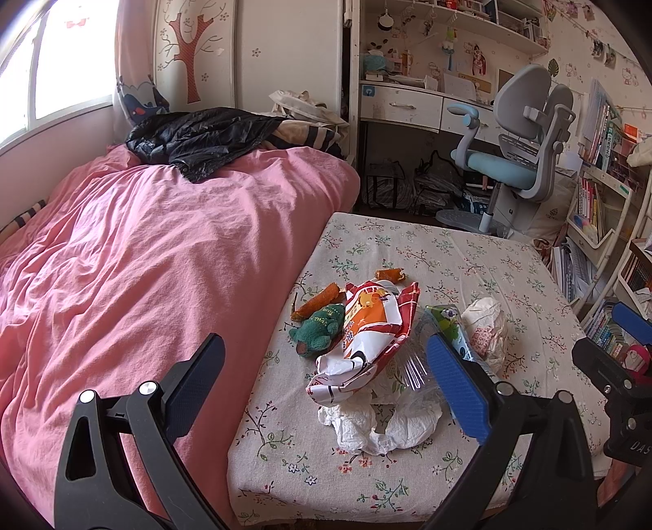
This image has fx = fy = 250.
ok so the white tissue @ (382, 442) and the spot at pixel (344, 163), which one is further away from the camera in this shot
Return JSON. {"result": "spot at pixel (344, 163)"}
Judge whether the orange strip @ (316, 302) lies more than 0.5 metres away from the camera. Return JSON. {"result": false}
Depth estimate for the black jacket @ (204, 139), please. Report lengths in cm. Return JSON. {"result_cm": 69.0}
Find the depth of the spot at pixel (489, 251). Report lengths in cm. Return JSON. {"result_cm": 44.0}
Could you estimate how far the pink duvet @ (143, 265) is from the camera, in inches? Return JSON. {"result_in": 10.4}
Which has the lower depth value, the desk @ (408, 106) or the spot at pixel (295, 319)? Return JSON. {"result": "spot at pixel (295, 319)"}
